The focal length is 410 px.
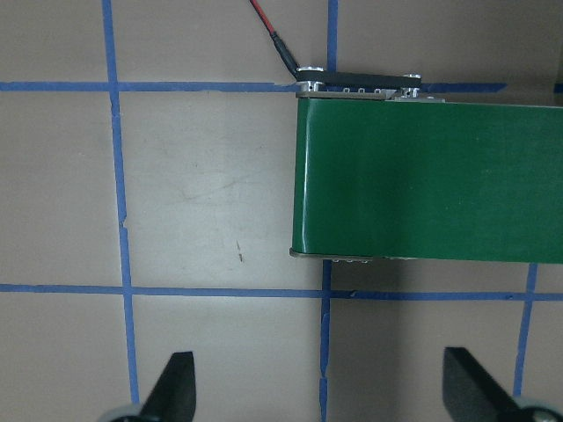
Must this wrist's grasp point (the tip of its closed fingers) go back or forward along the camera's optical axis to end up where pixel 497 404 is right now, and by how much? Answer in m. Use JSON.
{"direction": "back", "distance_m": 0.050}

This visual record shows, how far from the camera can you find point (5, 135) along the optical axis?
45.9 cm

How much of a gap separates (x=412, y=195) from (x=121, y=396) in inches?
17.24

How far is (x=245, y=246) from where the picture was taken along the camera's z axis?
1.571 ft

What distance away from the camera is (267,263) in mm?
482

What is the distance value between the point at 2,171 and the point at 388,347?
0.501 meters

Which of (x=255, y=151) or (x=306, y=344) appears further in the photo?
(x=306, y=344)

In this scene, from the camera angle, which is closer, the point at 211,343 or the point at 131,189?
the point at 131,189

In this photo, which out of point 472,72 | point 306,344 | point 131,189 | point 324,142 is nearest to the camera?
point 324,142

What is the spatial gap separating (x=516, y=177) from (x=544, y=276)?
16.5 centimetres

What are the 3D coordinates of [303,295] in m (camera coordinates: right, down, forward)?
(0.023, 0.100, 0.489)

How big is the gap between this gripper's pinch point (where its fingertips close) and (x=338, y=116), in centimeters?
26.3

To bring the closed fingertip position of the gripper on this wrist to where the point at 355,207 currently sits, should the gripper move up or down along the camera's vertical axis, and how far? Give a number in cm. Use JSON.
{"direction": "up", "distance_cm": 6.3}

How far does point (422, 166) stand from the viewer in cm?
38.5

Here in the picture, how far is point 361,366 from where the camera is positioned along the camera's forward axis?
0.506 metres

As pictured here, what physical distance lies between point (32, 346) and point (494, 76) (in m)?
0.631

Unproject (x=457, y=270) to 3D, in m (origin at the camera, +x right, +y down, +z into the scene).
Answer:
(0.204, 0.068, 0.478)

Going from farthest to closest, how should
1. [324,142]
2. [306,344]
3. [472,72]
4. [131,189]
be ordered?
[306,344] → [131,189] → [472,72] → [324,142]

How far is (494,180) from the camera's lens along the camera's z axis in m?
0.387

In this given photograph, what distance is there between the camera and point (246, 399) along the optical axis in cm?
52.0

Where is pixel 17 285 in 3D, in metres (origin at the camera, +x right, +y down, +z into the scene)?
(-0.326, 0.089, 0.498)

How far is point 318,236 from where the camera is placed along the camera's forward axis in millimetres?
397

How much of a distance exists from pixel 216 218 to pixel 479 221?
278mm

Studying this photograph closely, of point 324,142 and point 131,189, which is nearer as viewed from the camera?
point 324,142

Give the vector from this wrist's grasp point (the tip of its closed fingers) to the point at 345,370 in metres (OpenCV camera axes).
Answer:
(0.064, 0.139, 0.348)

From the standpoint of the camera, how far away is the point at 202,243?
48.0 cm

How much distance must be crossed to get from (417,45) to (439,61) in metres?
0.029
